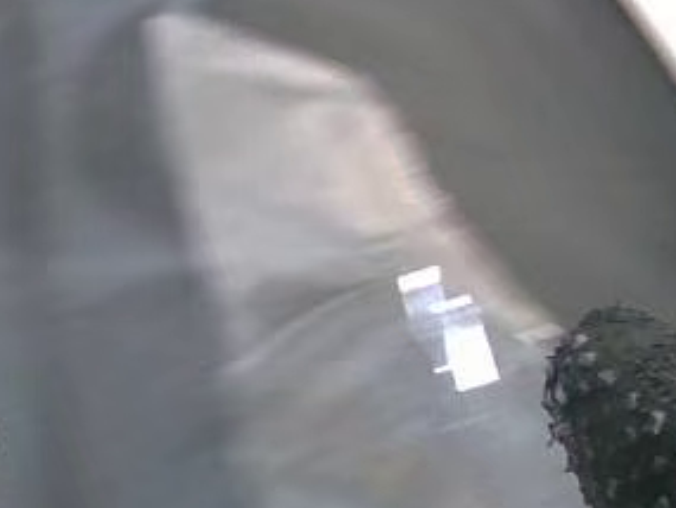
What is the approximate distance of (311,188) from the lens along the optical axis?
0.227 metres

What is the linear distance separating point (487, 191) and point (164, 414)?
11.8 centimetres

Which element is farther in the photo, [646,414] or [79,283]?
[79,283]

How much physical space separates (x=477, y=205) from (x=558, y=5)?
14.4 centimetres

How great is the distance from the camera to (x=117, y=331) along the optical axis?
0.574 ft

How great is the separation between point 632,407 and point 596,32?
0.283 metres

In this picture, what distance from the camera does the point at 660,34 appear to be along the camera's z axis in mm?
353

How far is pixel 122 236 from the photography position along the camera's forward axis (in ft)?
0.639

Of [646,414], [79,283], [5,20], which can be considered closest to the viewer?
[646,414]

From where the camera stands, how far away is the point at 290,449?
167 mm

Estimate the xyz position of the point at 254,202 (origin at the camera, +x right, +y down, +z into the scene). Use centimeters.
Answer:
(-1.9, -1.1, 21.6)

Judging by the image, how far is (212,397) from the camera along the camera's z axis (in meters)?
0.170

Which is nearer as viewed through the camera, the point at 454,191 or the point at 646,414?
the point at 646,414

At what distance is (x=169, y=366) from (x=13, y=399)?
0.029 meters

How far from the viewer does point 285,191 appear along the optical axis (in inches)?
8.78

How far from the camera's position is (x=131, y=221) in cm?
19.9

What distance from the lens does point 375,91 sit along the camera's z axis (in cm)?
27.4

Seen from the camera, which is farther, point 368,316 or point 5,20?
point 5,20

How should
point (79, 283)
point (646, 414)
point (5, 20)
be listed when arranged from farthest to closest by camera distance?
1. point (5, 20)
2. point (79, 283)
3. point (646, 414)

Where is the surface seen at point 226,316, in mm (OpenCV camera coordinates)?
(-22, 12, 186)

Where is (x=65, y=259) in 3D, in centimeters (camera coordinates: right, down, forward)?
(-5.3, 0.1, 18.4)

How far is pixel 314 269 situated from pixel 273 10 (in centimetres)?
11.6

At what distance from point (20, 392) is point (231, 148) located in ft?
0.301
